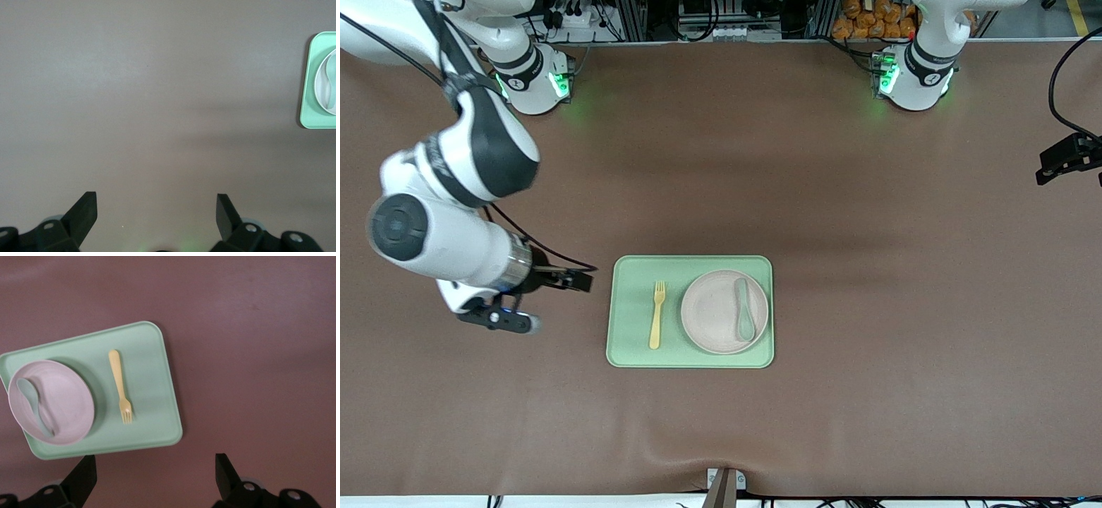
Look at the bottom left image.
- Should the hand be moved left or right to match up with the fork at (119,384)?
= left
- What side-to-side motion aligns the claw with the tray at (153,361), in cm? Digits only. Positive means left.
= 1.9
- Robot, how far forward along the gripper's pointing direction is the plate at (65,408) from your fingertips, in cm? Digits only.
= 29.2
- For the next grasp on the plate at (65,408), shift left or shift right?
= left
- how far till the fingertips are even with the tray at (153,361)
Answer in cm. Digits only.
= 25.4
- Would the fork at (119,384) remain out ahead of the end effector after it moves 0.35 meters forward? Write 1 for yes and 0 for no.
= 0
